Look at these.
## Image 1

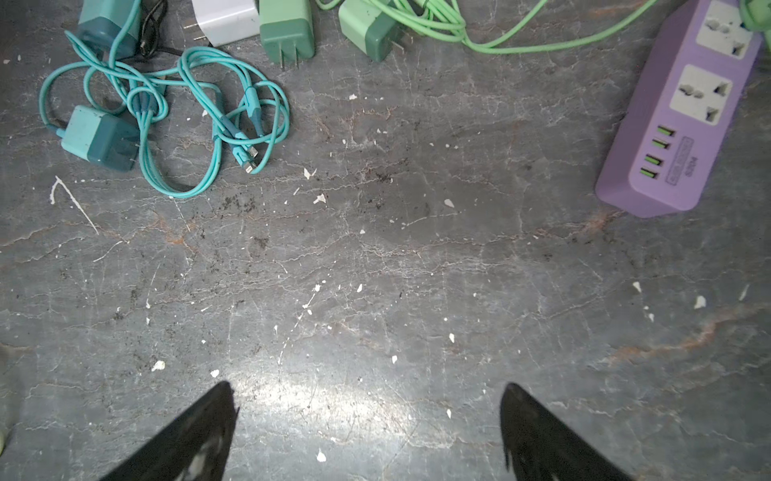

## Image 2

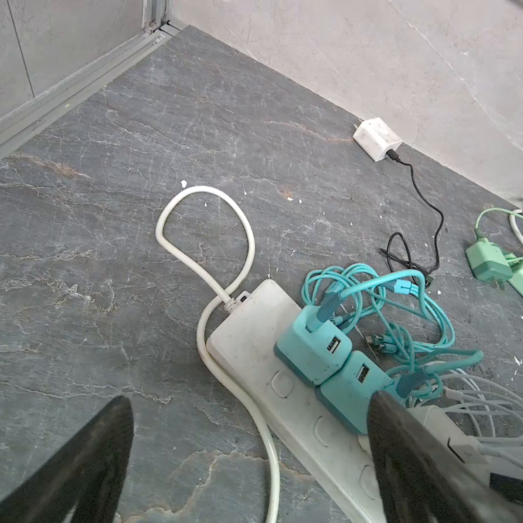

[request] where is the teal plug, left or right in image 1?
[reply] left
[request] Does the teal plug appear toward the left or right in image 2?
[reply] right
